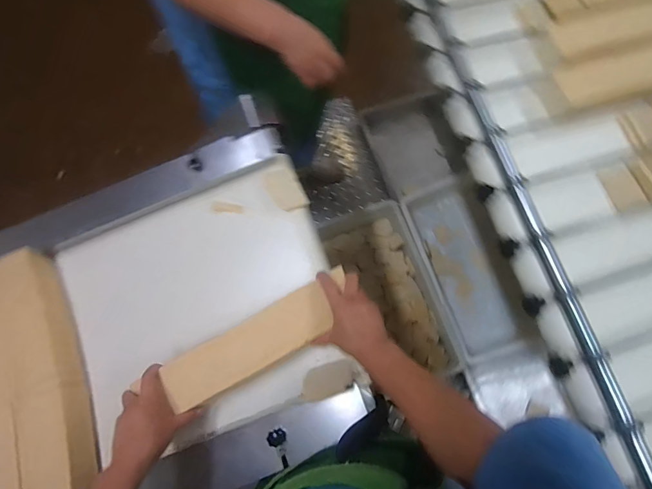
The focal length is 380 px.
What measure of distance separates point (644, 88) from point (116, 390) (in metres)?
1.006

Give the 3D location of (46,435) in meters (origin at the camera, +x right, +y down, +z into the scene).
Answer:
(-0.406, 0.279, 0.594)

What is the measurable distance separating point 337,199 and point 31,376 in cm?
121.1

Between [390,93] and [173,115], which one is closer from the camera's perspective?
[390,93]

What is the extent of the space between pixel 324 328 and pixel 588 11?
0.754m

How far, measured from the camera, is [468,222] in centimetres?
147.8

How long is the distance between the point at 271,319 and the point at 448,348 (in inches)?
37.79

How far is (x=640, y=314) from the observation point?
546 millimetres

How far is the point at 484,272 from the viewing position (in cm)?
143.2

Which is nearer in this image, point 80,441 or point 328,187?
point 80,441

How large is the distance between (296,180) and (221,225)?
15.2cm

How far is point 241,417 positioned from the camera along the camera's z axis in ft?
2.005

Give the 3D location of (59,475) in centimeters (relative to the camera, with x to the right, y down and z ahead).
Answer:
(-37.4, 32.8, 57.4)

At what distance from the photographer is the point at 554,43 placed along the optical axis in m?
0.655

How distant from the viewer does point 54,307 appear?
2.182 feet

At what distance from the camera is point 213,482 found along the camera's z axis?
21.79 inches

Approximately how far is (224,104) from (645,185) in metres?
0.822

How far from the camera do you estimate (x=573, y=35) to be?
658 mm

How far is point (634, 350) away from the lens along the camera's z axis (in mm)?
536

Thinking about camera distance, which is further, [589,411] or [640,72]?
[640,72]

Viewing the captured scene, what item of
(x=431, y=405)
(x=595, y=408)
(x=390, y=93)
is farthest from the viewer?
(x=390, y=93)

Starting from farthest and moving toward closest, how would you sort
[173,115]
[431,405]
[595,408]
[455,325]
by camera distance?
[173,115]
[455,325]
[595,408]
[431,405]

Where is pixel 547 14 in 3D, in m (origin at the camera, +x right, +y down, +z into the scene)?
(0.422, -0.437, 0.690)
